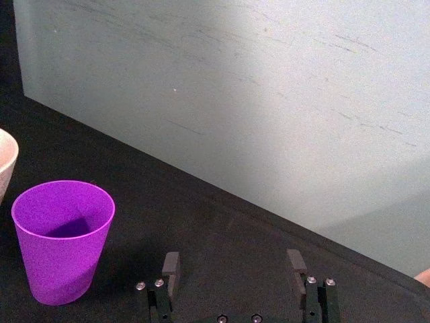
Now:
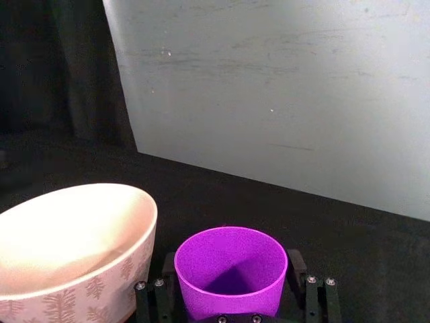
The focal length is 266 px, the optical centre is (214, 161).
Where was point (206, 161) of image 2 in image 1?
[102, 122]
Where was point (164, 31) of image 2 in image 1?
out of view
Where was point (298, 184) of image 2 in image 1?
[184, 162]
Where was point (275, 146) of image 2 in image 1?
[170, 123]
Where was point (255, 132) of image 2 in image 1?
[155, 106]
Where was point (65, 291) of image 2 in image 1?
out of view
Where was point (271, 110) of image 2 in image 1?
[174, 89]
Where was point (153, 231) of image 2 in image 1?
[9, 171]
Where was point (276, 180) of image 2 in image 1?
[165, 154]
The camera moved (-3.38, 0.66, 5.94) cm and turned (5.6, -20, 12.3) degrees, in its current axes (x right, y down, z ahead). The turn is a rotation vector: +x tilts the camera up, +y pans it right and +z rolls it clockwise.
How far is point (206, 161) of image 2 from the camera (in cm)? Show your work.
In image 1: (102, 122)
Lens distortion: small
With the camera's turn undone = (102, 122) rotated by (-5.6, 20, -12.3) degrees = (198, 163)
Shift in x = 198 − 206 = -8 px, too small to triangulate
Estimated depth ≈ 87.2 cm
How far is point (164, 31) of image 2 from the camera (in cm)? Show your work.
In image 1: out of view, so can't triangulate
Estimated depth ≈ 77.6 cm
